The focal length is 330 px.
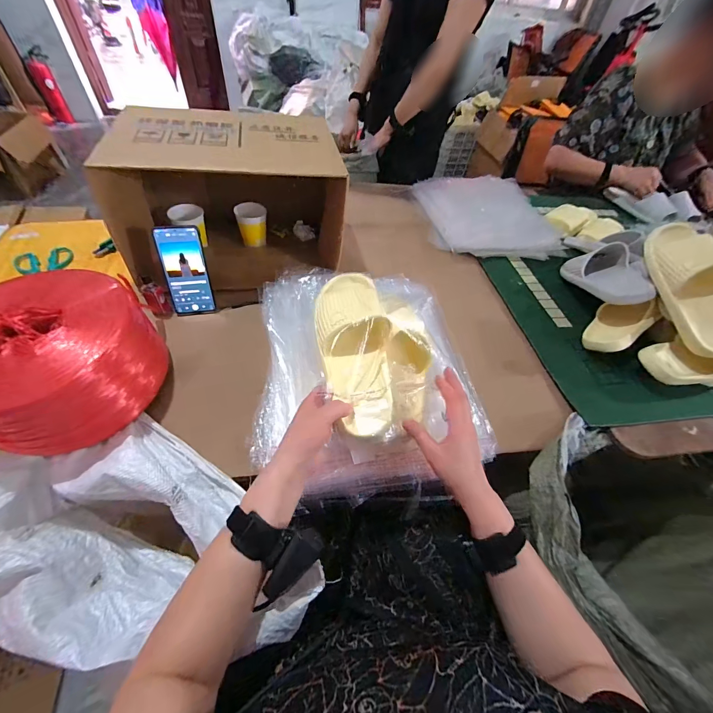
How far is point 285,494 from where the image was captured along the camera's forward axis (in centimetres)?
35.5

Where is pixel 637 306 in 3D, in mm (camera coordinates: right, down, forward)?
(601, -107, 698)

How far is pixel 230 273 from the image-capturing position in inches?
28.69

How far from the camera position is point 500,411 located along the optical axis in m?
0.667

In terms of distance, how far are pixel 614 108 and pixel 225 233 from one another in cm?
139.7

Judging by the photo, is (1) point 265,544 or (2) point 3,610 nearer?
(1) point 265,544

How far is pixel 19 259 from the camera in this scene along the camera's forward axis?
0.706m

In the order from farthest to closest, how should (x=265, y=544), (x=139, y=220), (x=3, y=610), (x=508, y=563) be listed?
(x=139, y=220)
(x=3, y=610)
(x=508, y=563)
(x=265, y=544)

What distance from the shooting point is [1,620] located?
0.419m

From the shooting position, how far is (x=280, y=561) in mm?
338

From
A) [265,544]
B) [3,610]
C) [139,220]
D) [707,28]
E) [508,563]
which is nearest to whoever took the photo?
[265,544]

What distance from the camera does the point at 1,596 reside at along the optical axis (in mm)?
421

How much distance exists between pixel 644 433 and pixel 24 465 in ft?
3.377

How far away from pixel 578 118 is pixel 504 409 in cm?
124.1

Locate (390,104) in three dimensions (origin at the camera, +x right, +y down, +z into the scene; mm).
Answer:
(122, -910, 1180)

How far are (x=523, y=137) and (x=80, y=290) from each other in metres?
2.000

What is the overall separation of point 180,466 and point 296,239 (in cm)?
59.1

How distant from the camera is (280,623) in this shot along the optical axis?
344 millimetres

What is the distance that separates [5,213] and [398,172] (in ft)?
4.700

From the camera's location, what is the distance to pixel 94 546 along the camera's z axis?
0.480m

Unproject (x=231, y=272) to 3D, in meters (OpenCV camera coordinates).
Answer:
(-0.280, -0.187, 0.730)

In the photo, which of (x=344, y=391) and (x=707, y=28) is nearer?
(x=344, y=391)

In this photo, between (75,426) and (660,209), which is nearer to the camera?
(75,426)
